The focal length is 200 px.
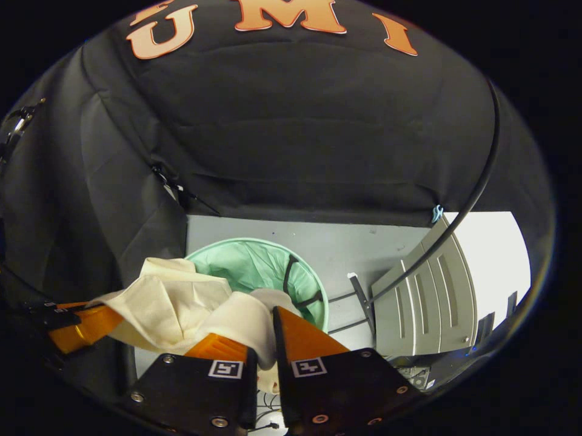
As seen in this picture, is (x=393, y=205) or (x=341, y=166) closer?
(x=341, y=166)

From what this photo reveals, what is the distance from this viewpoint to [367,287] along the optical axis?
895 millimetres

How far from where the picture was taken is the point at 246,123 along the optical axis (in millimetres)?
617

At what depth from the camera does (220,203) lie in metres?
0.953

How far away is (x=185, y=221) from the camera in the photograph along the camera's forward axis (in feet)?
3.368

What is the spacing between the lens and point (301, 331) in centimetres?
10.7

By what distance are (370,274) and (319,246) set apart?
332mm

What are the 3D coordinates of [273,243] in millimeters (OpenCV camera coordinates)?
(-40, 67, 440)

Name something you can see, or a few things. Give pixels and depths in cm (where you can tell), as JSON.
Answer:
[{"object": "floor", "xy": [354, 243], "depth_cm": 104.3}, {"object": "garment", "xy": [173, 309]}, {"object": "grey ribbed panel", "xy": [427, 303]}, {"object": "thin black cable", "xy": [481, 188]}]

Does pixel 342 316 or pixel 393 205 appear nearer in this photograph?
pixel 342 316

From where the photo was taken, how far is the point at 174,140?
0.639 m

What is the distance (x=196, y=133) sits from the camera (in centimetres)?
62.8

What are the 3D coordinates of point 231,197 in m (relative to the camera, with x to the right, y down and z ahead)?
(-0.291, -0.116, 0.927)

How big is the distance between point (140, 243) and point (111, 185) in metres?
0.360

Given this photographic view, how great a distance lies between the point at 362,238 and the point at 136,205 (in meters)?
1.218

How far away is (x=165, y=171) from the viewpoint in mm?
779

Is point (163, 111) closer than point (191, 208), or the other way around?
point (163, 111)

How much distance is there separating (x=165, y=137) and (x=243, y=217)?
2.081 feet
